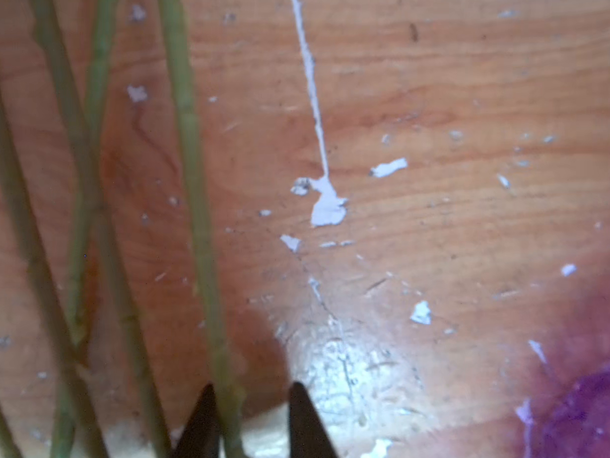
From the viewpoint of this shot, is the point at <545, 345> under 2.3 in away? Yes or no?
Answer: no
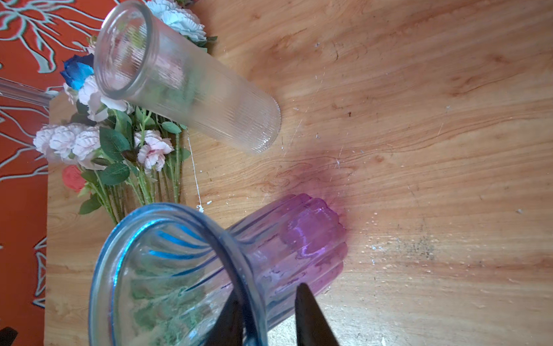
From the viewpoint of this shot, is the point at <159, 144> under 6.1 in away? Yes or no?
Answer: no
